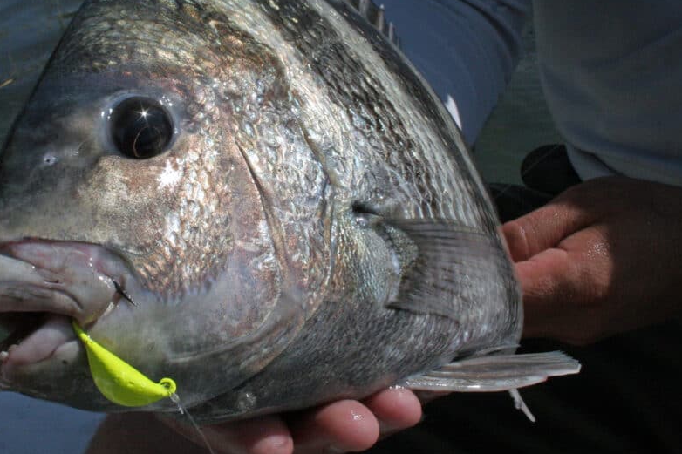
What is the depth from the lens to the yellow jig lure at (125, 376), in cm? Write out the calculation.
Edge pixels: (73, 327), (176, 387)
True size across the view ≈ 3.9 cm
Size in pixels = √((176 − 73)² + (387 − 327)²) = 119 px
Focal length ≈ 770 px
Distance from the camera = focal length × true size ÷ size in pixels = 770 × 3.9 ÷ 119 = 25.2 cm
